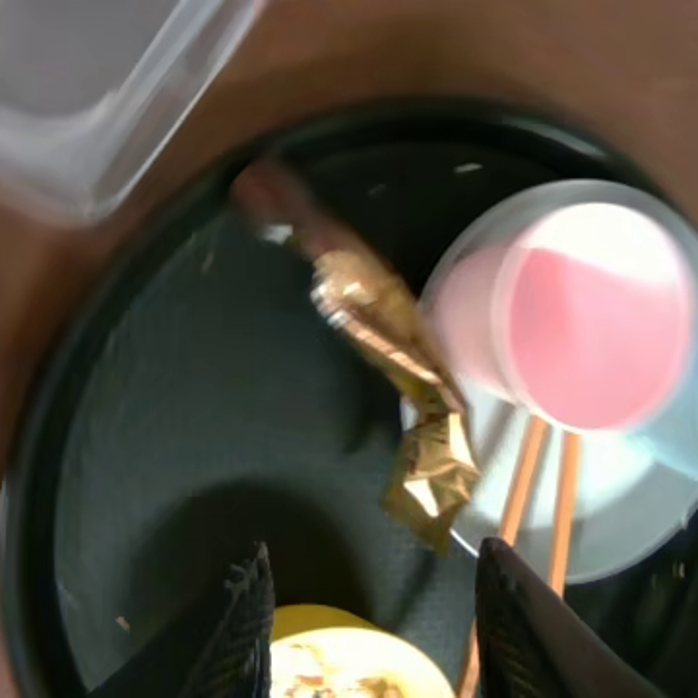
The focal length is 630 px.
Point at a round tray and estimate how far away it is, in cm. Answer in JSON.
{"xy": [212, 425], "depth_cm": 25.3}
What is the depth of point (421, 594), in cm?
29.2
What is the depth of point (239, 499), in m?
0.259
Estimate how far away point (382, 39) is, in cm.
27.3
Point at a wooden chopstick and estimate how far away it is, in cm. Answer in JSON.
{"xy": [508, 514], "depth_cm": 28.2}
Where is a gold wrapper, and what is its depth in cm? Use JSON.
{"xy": [363, 297], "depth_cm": 23.2}
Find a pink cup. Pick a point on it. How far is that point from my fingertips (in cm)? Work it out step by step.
Where the fingertips would meet: at (373, 573), depth ≈ 9.5 cm
Pink cup: at (565, 307), depth ≈ 24.1 cm
Forward = object depth − fingertip depth = 24.1 − 9.5 = 14.6 cm
Right of the fingertips ≈ 7.2 cm
Down from the fingertips ≈ -5.0 cm
Straight-line distance = √(forward² + right² + down²) = √(14.6² + 7.2² + (-5.0)²) = 17.0 cm
